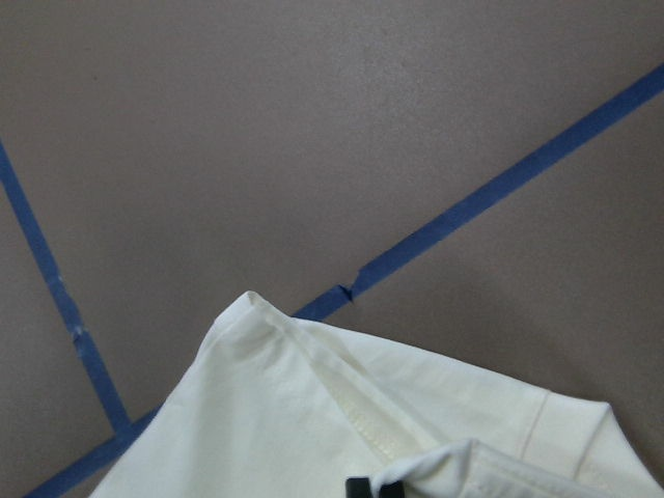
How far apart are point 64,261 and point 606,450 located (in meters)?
0.267

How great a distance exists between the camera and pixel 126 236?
0.828 feet

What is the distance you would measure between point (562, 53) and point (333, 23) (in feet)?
0.372

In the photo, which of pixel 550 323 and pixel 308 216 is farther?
pixel 308 216

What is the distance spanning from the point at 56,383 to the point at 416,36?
0.252 metres

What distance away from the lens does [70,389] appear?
242 millimetres

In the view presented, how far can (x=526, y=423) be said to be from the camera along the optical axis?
18.5 cm

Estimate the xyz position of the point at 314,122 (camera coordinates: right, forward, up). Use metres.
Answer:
(-0.009, 0.242, 0.063)

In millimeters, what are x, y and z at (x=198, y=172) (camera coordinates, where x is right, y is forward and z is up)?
(-70, 251, 39)

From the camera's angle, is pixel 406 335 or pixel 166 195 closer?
pixel 406 335

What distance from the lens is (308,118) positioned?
243mm

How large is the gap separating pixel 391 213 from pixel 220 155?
3.76 inches

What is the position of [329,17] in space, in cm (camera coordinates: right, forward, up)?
(-0.2, 25.2, 12.1)

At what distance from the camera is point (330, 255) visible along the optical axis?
226 mm

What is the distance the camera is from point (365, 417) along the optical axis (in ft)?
0.634

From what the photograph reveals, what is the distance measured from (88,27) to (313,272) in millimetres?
208

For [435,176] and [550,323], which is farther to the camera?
[435,176]

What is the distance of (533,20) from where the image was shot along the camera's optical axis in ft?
0.747

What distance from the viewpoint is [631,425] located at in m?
0.186

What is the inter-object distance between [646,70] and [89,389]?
30.2 centimetres

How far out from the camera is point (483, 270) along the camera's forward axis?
21.0 centimetres

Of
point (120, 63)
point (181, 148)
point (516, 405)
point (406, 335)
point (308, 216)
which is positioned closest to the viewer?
point (516, 405)

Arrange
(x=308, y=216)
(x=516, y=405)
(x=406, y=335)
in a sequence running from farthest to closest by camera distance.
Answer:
(x=308, y=216)
(x=406, y=335)
(x=516, y=405)
